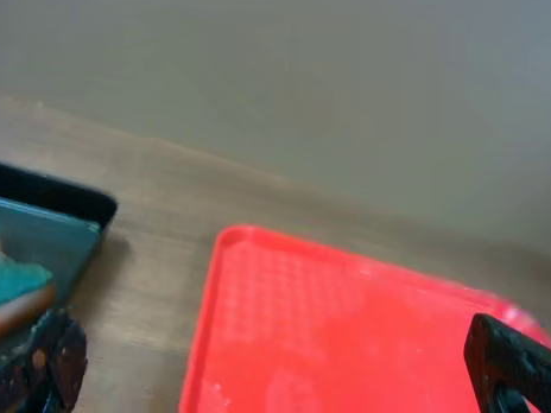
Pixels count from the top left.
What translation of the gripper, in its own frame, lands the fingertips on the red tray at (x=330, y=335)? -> Right by 52 mm, down by 195 mm, forward by 193 mm.
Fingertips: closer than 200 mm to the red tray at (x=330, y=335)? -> No.
